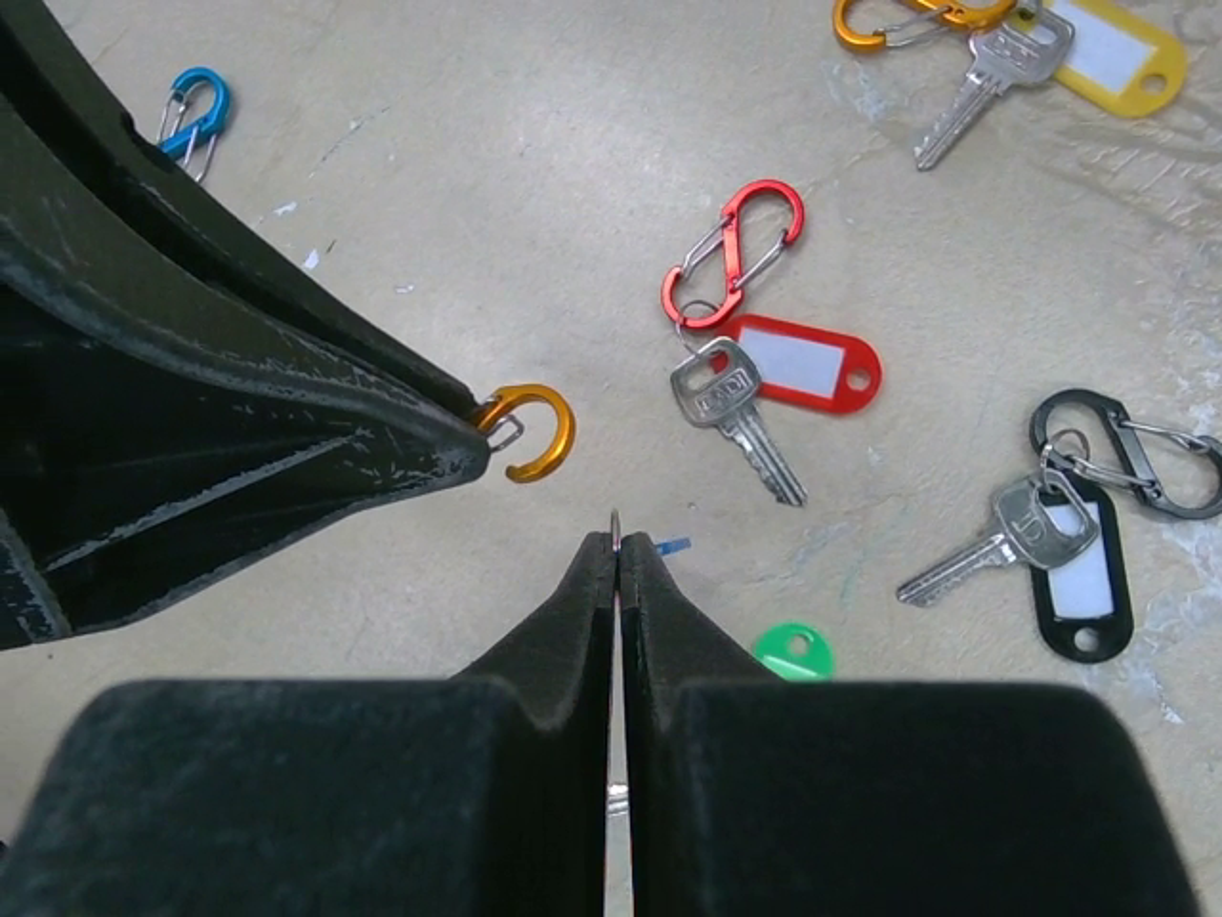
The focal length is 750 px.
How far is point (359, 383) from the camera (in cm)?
12.3
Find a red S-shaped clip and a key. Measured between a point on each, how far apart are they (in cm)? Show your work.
Red S-shaped clip: at (722, 237), depth ≈ 22.3 cm
Key: at (718, 402), depth ≈ 21.7 cm
Offset across the image ≈ 4.9 cm
Depth offset = 22.3 - 21.7 = 0.6 cm
Straight-line distance = √(offset across the image² + depth offset²) = √(4.9² + 0.6²) = 4.9 cm
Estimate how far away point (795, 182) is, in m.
0.221
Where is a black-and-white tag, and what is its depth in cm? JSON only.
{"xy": [1083, 610], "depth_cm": 19.4}
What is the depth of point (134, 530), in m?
0.110
